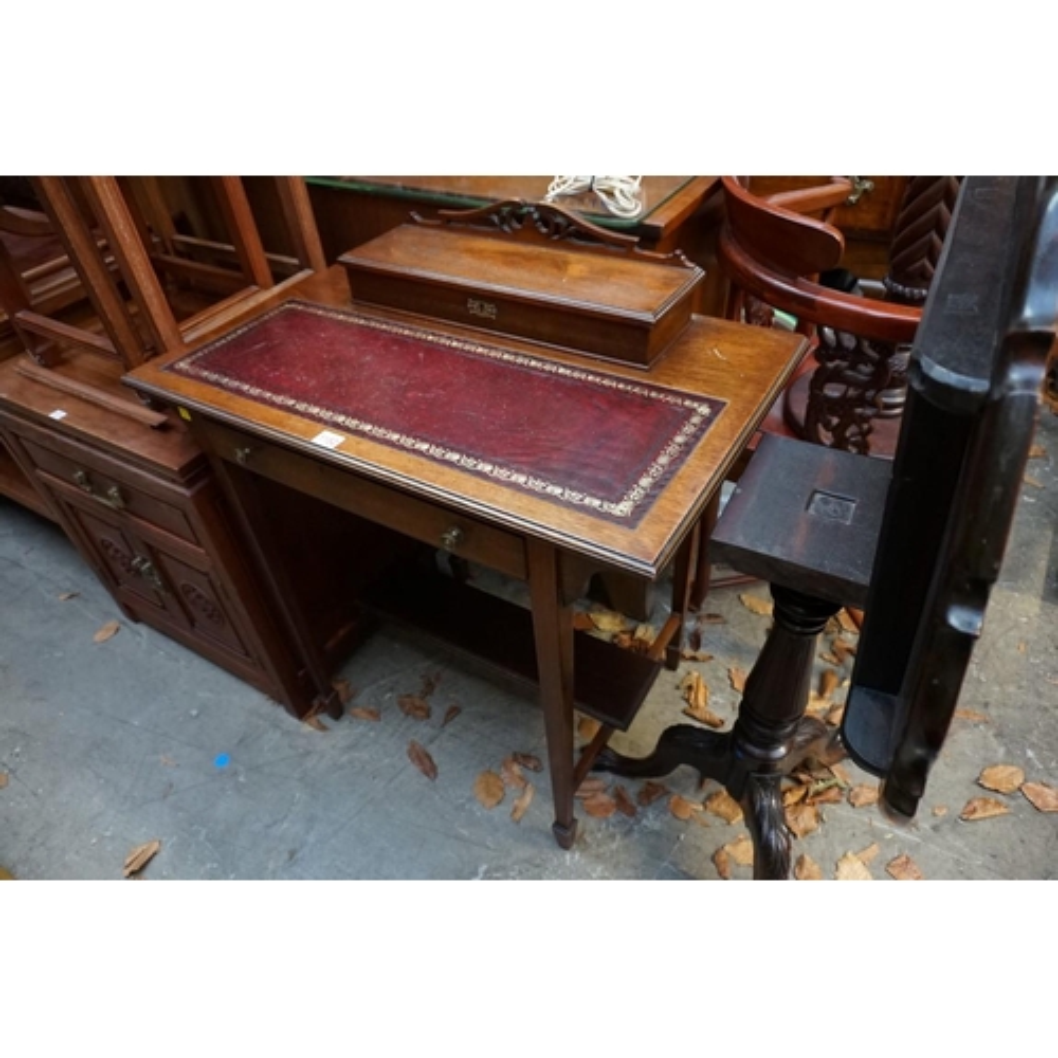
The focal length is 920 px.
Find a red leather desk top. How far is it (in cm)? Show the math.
Pixel: (466, 403)
Edges: (170, 365), (686, 453)
Size in pixels = √((686 − 170)² + (453 − 365)²) = 523 px
Actual size ≈ 64.2 cm
Depth = focal length × actual size / size in pixels = 920 × 64.2 / 523 = 112.9 cm
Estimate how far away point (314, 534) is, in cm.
155.3
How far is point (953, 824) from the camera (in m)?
1.462
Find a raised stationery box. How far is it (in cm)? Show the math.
Pixel: (534, 280)
Edges: (343, 254), (690, 305)
Size in pixels = √((690 − 343)² + (305 − 254)²) = 351 px
Actual size ≈ 46.8 cm
Depth = focal length × actual size / size in pixels = 920 × 46.8 / 351 = 122.7 cm
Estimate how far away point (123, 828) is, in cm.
156.8
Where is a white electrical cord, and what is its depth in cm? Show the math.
Pixel: (604, 189)
Edges: (551, 183), (642, 204)
Size in pixels = √((642 − 551)² + (204 − 183)²) = 93 px
Actual size ≈ 14.5 cm
Depth = focal length × actual size / size in pixels = 920 × 14.5 / 93 = 143.4 cm
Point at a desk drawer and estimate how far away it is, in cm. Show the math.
Pixel: (371, 500)
Edges: (197, 424), (523, 559)
Size in pixels = √((523 − 197)² + (559 − 424)²) = 353 px
Actual size ≈ 43.4 cm
Depth = focal length × actual size / size in pixels = 920 × 43.4 / 353 = 113.1 cm
